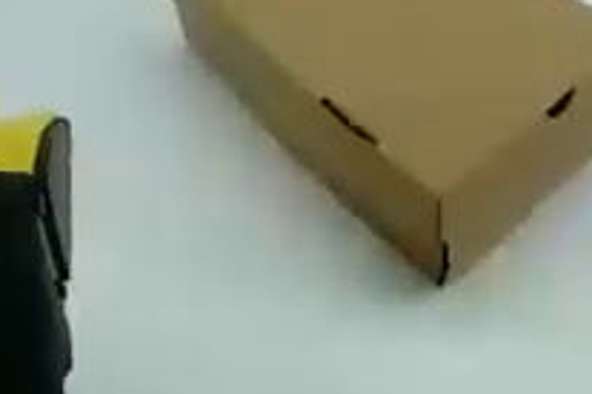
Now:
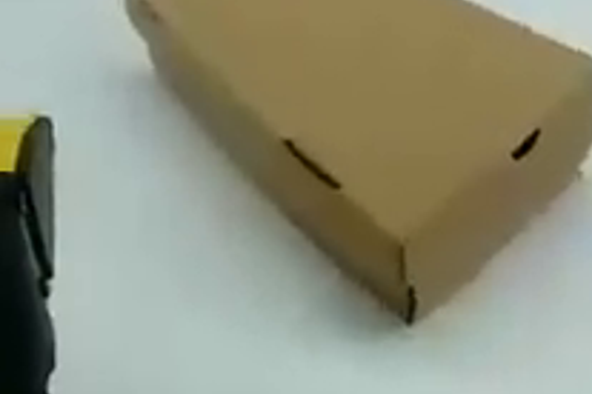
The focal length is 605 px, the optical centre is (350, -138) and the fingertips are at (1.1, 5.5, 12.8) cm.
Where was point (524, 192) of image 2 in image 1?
[560, 150]
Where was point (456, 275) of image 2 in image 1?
[490, 233]
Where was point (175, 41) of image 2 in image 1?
[210, 6]
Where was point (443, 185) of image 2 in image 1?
[481, 141]
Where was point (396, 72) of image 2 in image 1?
[433, 33]
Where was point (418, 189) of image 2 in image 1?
[456, 145]
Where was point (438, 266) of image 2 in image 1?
[473, 225]
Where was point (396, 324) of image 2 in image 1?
[427, 284]
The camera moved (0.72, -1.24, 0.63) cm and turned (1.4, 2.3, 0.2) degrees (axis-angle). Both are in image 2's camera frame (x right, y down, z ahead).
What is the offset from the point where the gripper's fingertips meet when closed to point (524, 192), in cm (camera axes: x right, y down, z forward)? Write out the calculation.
Match in image 1: (560, 150)
Lens distortion: too large to triangulate
Depth by eye: about 26.6 cm
Right of the camera: about 8.9 cm
Down from the camera: about 16.9 cm
From the fingertips = (right, down, depth) - fingertips = (8.9, 16.9, 26.6) - (1.1, 5.5, 12.8) = (7.8, 11.4, 13.8) cm
Between the fingers? no
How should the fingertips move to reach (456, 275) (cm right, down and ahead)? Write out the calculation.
Match in image 1: (490, 233)
Lens distortion: too large to triangulate
Depth by eye: about 24.7 cm
Right of the camera: about 5.3 cm
Down from the camera: about 20.7 cm
From the fingertips = (right, down, depth) - fingertips = (5.3, 20.7, 24.7) - (1.1, 5.5, 12.8) = (4.2, 15.2, 11.9) cm
Between the fingers? no
